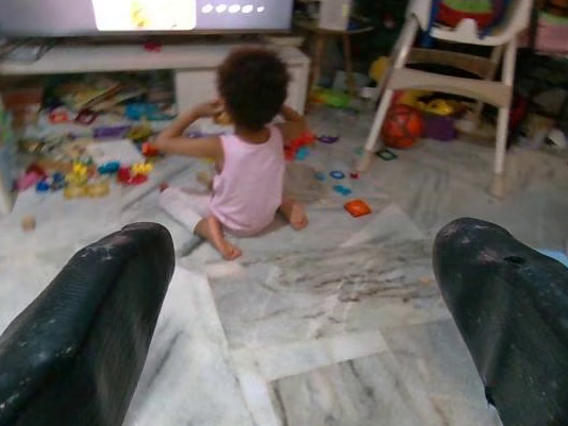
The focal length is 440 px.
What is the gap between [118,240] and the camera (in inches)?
3.19

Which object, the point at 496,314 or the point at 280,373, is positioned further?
the point at 280,373

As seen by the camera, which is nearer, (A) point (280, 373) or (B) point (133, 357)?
(B) point (133, 357)

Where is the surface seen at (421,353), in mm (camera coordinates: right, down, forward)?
(331, 337, 1038)

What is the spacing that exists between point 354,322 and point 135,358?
1.065 metres

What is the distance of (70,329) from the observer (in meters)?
0.060

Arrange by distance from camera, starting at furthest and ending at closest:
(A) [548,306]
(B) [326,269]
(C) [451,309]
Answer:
(B) [326,269], (C) [451,309], (A) [548,306]

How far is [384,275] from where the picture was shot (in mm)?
1238

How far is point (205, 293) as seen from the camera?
1.129 metres

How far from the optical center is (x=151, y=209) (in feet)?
4.558

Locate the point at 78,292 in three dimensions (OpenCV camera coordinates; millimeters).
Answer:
(-31, 12, 65)

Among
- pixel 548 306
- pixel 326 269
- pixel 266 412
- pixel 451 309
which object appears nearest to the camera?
pixel 548 306

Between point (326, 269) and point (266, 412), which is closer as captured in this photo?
point (266, 412)

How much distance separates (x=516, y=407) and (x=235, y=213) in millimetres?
1186

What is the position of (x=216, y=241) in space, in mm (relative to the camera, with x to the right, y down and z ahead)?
(-195, 82, 1248)

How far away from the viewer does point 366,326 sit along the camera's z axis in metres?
1.088

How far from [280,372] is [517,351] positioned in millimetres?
960

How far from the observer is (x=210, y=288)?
1.143 m

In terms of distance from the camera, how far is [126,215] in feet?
4.463

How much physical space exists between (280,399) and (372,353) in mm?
254

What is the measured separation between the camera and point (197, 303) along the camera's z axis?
1.101m

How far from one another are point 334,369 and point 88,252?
987mm

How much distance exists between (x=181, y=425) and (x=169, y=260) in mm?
880
